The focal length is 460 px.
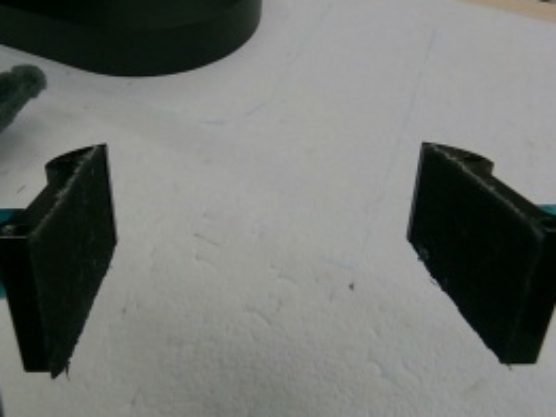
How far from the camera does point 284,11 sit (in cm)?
31.0

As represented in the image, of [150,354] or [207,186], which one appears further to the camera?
[207,186]

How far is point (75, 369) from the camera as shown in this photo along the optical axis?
0.149 m

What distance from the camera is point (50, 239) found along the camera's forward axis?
75 millimetres

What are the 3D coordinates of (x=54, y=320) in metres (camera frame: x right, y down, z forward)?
(-0.038, 0.019, 0.076)

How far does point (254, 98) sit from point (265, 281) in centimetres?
11.2

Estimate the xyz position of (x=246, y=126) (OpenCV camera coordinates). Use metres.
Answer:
(-0.017, -0.042, 0.234)

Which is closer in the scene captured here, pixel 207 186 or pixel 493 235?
pixel 493 235

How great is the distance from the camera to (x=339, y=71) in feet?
0.889

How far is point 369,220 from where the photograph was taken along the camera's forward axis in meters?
0.203

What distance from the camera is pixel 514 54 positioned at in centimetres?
29.7

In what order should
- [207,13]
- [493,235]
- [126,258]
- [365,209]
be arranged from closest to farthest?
[493,235]
[126,258]
[365,209]
[207,13]

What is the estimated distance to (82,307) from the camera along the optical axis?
8.8cm

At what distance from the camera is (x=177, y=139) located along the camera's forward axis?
0.224 metres

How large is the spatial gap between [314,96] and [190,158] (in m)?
0.080

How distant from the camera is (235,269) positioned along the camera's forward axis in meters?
0.180

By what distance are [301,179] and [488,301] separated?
5.13 inches

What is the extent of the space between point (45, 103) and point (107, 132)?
4.3 centimetres

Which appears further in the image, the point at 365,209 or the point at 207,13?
the point at 207,13

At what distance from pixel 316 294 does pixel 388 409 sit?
4.5 cm

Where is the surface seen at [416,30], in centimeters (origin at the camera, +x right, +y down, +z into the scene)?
(8.8, -11.4, 30.6)

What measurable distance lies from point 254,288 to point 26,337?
109mm

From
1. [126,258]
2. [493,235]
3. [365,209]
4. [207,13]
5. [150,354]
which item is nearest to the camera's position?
[493,235]
